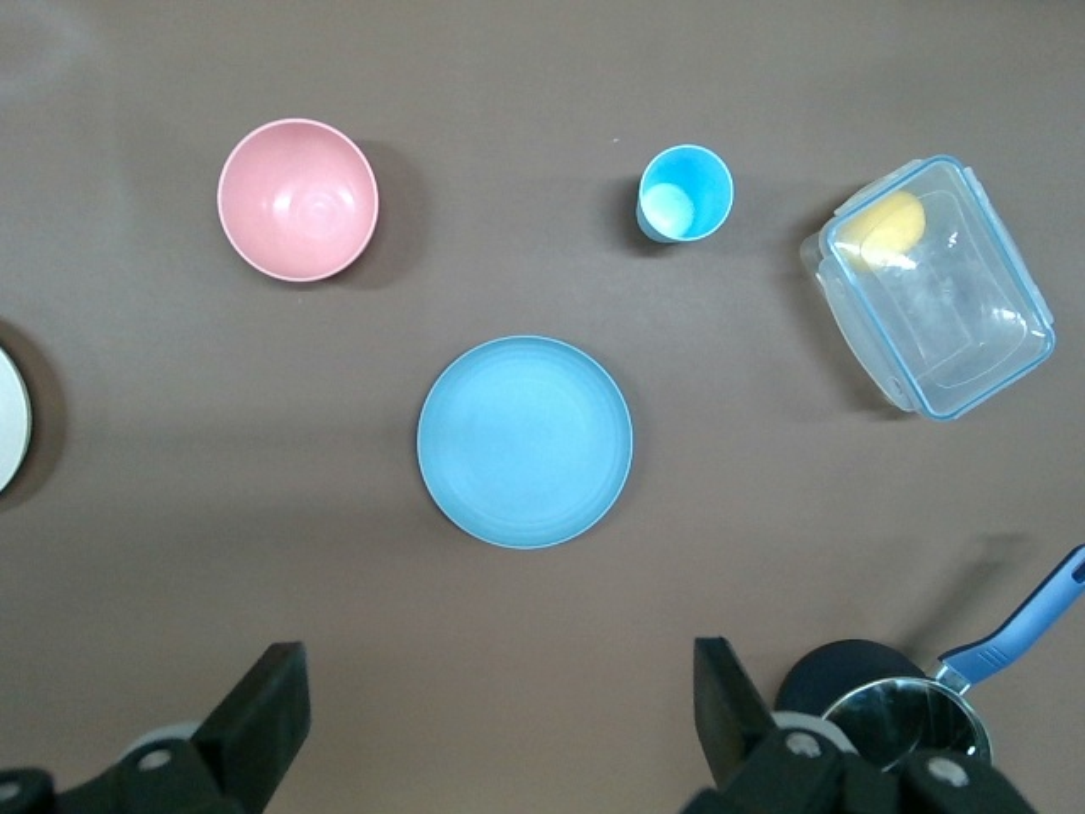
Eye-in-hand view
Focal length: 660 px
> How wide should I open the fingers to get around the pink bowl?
Width-wise, the pink bowl comes in at 13.4 cm.
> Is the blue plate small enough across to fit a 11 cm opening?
no
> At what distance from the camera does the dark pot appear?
The picture puts the dark pot at a depth of 56.8 cm.
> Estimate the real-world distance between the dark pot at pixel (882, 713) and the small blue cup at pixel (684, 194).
The segment joining the dark pot and the small blue cup has a length of 48.7 cm.
